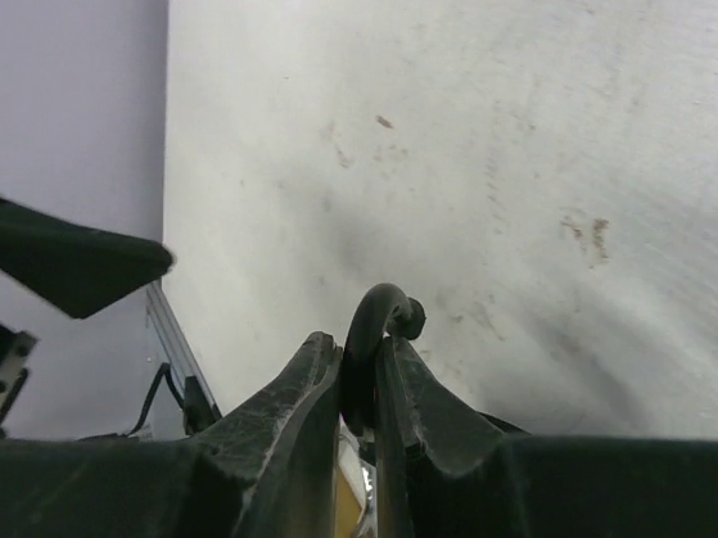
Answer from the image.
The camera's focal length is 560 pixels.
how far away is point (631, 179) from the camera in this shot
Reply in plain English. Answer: Point (631, 179) lies at roughly 6.5 inches from the camera.
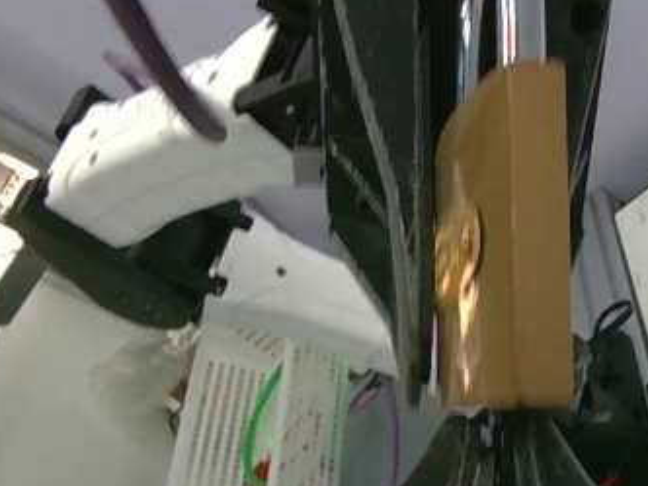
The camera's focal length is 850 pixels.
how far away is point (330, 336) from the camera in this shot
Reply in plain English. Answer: Point (330, 336) lies at roughly 21.8 inches from the camera.
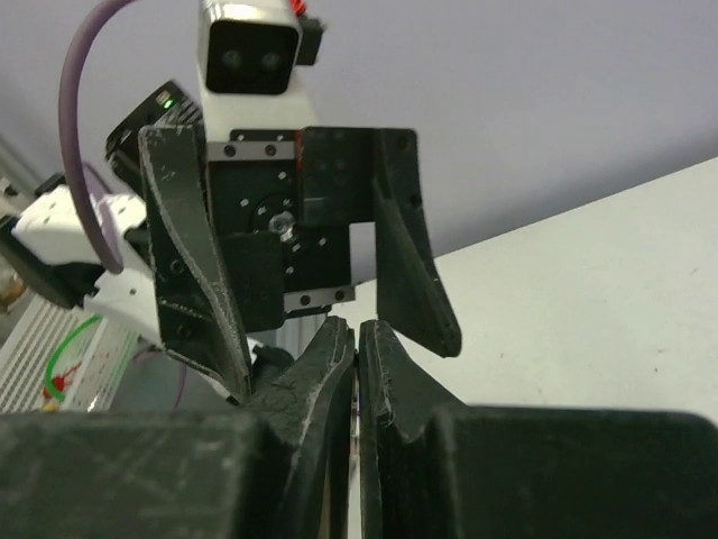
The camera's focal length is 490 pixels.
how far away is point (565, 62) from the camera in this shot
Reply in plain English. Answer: Point (565, 62) lies at roughly 26.1 inches from the camera.
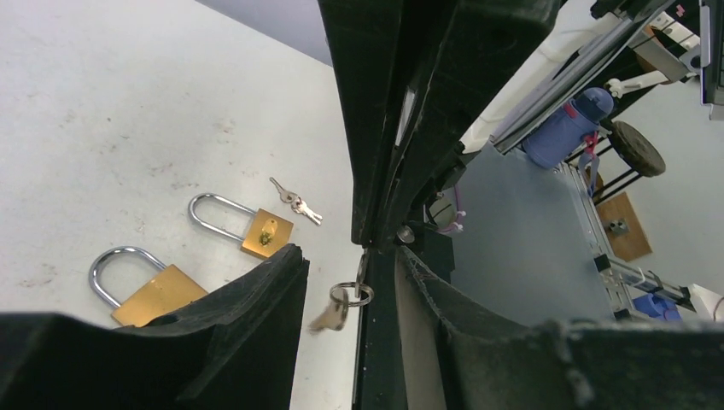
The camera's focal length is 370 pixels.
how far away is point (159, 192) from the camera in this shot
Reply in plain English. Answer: Point (159, 192) lies at roughly 15.9 inches from the camera.
